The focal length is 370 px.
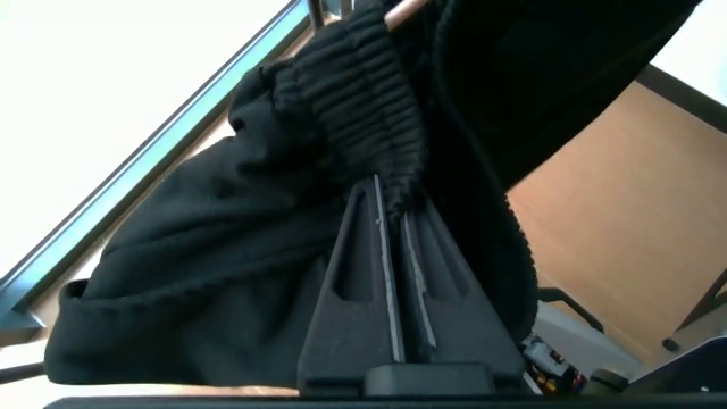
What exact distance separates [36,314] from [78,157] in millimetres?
523

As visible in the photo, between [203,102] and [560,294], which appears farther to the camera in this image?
[203,102]

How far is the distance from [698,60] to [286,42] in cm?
139.7

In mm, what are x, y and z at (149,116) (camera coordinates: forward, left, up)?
(1219, 701, 292)

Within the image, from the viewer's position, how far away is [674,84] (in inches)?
50.68

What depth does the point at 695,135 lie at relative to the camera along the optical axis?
130.0 cm

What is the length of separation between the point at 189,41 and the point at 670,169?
166.2 cm

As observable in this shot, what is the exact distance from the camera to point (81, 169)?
1.134m

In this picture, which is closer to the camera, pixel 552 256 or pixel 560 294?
pixel 560 294

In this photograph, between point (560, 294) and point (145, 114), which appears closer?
point (560, 294)

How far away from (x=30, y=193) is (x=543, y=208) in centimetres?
157.1

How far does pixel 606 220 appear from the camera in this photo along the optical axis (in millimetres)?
1227

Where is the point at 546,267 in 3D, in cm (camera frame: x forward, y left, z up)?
(119.3, -60.1, -20.4)

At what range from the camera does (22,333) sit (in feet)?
3.588

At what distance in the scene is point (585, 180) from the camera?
1268mm

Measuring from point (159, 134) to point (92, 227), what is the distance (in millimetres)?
368

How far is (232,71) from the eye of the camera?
1.328 m

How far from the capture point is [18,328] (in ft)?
3.533

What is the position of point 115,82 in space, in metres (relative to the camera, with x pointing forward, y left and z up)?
(1.042, 0.698, 0.347)

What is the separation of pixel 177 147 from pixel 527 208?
120.8 cm

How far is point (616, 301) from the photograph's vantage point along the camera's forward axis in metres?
1.159
